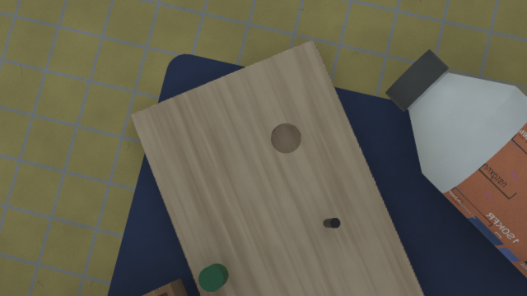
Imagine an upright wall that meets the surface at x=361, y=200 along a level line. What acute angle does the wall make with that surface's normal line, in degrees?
0 deg.
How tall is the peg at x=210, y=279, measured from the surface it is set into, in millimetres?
24 millimeters.
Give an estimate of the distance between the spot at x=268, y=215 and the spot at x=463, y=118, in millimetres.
108 millimeters.
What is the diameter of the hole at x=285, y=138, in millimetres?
16 millimeters.
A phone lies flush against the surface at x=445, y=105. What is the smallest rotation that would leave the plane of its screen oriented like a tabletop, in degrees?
35 deg.
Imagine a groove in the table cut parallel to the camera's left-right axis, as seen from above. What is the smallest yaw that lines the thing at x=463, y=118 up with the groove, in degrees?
46 deg.
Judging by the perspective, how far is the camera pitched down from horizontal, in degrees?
83 deg.
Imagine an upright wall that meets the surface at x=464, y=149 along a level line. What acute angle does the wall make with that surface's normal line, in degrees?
30 deg.
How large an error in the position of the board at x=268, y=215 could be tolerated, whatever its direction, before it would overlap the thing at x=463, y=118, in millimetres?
24 millimeters.
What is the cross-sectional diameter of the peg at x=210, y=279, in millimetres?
12 millimeters.
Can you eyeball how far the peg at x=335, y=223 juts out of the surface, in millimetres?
65 millimeters.
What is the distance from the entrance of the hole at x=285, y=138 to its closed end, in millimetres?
6 millimeters.
